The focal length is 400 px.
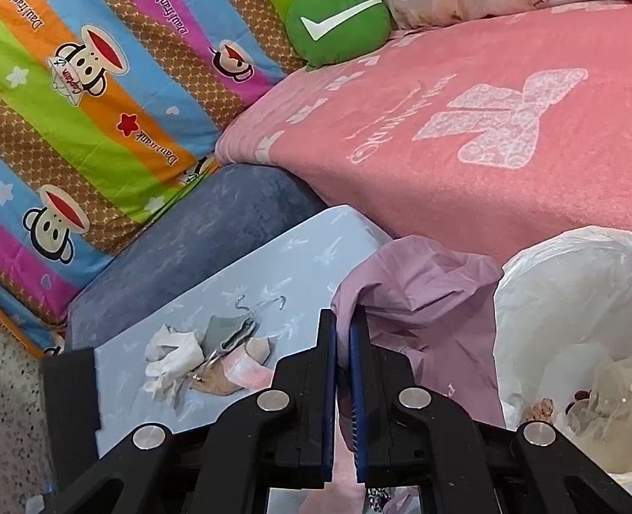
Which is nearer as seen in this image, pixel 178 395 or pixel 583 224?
pixel 583 224

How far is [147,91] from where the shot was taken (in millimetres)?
1001

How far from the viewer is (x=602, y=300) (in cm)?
35.1

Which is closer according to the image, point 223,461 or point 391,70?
point 223,461

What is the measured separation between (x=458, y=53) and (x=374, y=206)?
433 mm

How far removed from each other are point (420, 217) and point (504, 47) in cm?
44.3

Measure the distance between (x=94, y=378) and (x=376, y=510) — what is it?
0.785 ft

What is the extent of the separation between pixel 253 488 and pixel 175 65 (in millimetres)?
1208

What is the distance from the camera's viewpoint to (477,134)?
0.49 meters

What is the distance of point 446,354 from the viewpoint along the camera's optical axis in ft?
0.46

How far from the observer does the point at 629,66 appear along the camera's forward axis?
40.3cm

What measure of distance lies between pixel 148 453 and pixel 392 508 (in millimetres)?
274

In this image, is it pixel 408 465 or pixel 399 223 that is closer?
pixel 408 465

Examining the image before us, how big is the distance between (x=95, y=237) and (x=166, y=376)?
74.3cm

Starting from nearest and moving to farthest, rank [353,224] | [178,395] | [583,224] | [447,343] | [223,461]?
[223,461] < [447,343] < [583,224] < [178,395] < [353,224]

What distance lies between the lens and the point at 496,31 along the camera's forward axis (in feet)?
2.47

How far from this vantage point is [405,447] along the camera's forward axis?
0.236ft

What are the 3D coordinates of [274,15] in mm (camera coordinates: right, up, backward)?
(-156, 818, -1175)

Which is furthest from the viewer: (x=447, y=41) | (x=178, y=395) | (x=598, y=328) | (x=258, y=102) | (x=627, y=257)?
(x=258, y=102)

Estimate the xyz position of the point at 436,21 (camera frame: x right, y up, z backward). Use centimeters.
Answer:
(36.6, 72.7, -103.4)

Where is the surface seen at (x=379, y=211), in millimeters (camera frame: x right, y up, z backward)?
(105, 76, -654)

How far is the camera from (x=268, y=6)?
1.15 m

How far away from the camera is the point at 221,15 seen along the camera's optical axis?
106.1cm
